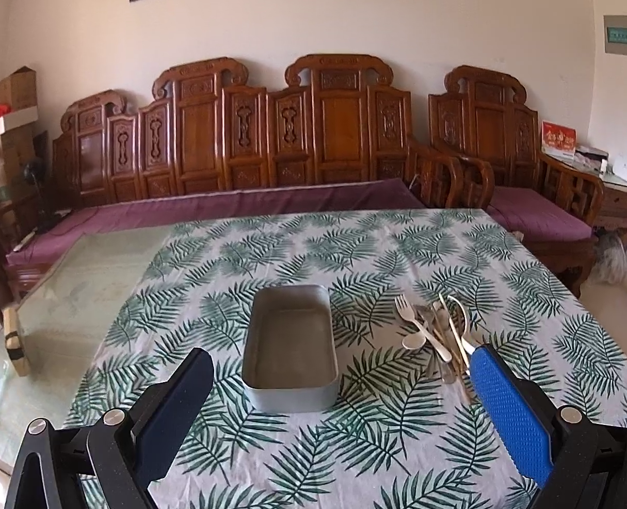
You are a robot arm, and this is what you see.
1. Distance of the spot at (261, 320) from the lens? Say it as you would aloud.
Five hundred sixteen millimetres
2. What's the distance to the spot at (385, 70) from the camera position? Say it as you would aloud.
One thousand three hundred thirty-one millimetres
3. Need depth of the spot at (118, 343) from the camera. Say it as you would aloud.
Four hundred eighty millimetres
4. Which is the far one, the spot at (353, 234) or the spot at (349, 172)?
The spot at (349, 172)
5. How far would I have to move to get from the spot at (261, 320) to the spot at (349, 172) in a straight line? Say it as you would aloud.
One thousand one hundred thirty millimetres
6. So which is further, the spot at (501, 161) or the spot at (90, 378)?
The spot at (501, 161)
